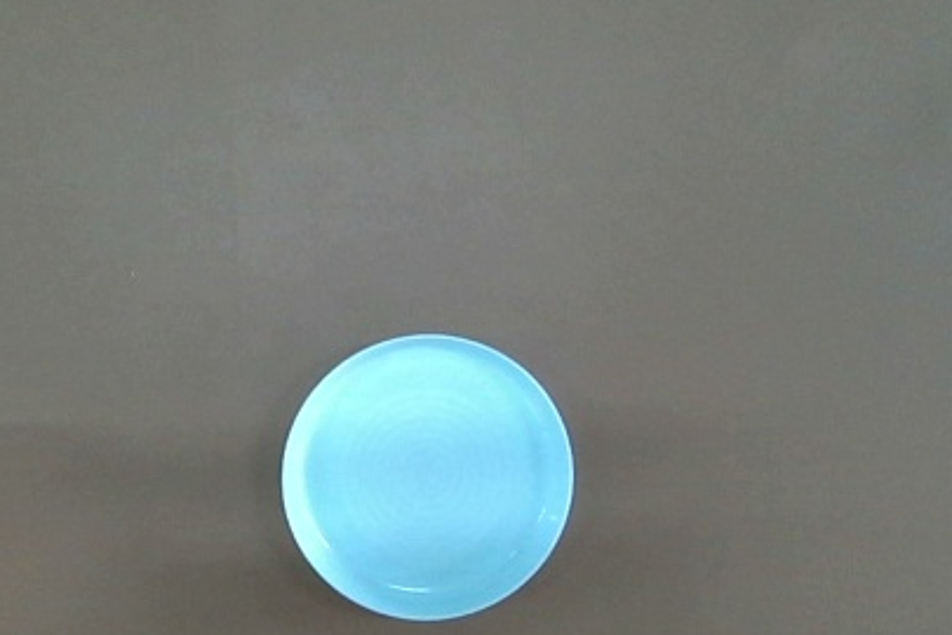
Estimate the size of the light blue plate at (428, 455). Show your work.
Real size ~ 18.5 cm
Opposite edges: (283, 477), (572, 477)
Size in the image = 572 - 283 = 289 px
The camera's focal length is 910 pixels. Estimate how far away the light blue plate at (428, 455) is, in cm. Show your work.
Depth = focal length * real size / size in the image = 910 * 18.5 / 289 = 58.3 cm
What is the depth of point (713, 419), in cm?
59.1
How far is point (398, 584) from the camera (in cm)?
59.2
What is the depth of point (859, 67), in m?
0.565
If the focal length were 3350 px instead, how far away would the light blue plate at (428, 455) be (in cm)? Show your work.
Depth = focal length * real size / size in the image = 3350 * 18.5 / 289 = 214.4 cm
